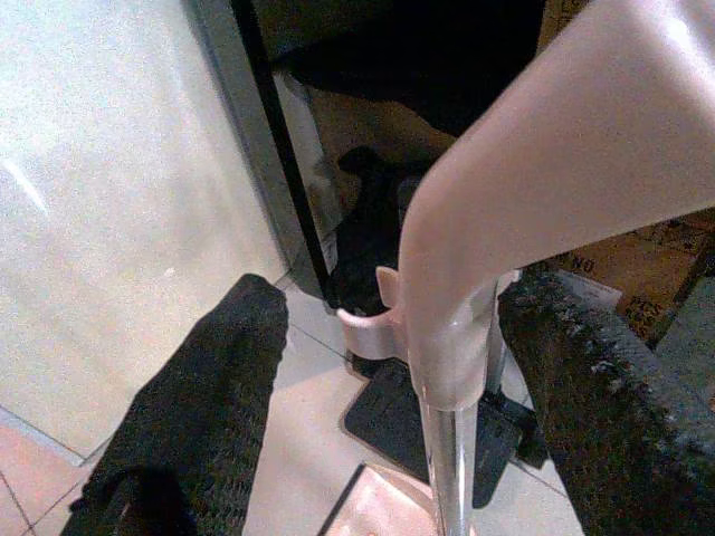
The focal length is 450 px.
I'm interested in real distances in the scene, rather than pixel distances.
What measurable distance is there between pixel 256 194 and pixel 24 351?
17.61 inches

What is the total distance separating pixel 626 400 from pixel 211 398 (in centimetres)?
5.8

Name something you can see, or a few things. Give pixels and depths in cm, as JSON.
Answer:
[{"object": "dustpan handle", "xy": [469, 302], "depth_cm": 9.1}]

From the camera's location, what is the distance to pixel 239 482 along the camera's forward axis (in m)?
0.068

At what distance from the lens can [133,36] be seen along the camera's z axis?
60.1 centimetres

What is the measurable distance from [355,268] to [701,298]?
0.544 m

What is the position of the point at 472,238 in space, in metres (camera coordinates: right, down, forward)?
(0.019, -0.005, 0.075)

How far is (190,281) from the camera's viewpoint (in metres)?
0.825

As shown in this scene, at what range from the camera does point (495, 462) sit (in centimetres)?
67.0

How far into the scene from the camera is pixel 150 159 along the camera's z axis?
0.682 m

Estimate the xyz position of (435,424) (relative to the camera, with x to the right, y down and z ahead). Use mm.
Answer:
(24, 50, 142)

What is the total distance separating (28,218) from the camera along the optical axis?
1.933 feet

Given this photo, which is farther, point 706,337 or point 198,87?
point 198,87

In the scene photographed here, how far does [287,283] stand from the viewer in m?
0.999

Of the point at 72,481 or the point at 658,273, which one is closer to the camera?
the point at 658,273

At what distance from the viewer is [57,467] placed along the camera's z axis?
79.0 centimetres

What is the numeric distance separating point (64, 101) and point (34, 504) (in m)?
0.662

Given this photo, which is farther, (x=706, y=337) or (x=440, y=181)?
(x=706, y=337)
